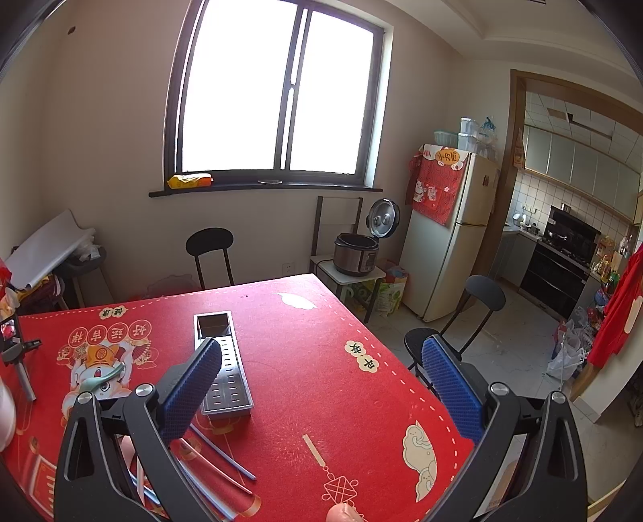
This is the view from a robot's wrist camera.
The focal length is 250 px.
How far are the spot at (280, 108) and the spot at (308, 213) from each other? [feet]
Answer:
A string stretched from the spot at (280, 108) to the spot at (308, 213) would measure 2.4 feet.
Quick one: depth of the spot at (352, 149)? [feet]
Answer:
The depth of the spot at (352, 149) is 5.6 feet.
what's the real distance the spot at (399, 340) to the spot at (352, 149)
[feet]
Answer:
The segment joining the spot at (399, 340) and the spot at (352, 149) has a length of 4.8 feet.
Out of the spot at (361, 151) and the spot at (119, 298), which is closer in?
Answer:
Out of the spot at (361, 151) and the spot at (119, 298), closest to the camera is the spot at (119, 298).
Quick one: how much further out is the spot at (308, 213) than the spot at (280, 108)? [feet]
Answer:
Compared with the spot at (280, 108), the spot at (308, 213) is farther from the lens by 1.0 feet.
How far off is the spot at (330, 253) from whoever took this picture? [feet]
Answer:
In this image, the depth of the spot at (330, 253) is roughly 6.1 feet.
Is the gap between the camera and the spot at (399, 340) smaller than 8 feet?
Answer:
yes
